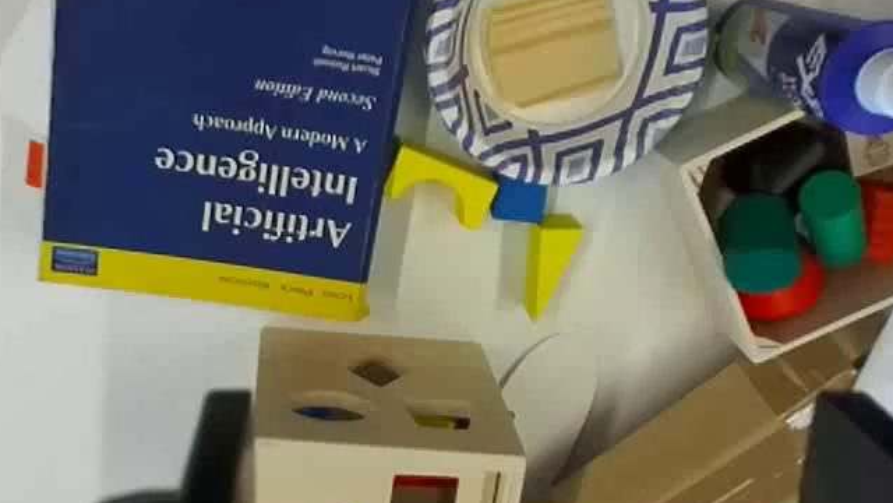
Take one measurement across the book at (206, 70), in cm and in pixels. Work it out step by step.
True size ≈ 17.9 cm
Edges: (55, 46), (398, 101)
Apparent size = √((398 − 55)² + (101 − 46)²) = 347 px
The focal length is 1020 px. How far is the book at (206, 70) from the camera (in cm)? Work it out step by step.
Distance = focal length × true size ÷ apparent size = 1020 × 17.9 ÷ 347 = 52.6 cm
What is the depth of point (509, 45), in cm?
57.9
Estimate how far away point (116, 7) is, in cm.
51.6
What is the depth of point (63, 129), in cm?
53.7
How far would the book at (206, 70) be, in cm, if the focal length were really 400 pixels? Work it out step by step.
Distance = focal length × true size ÷ apparent size = 400 × 17.9 ÷ 347 = 20.6 cm
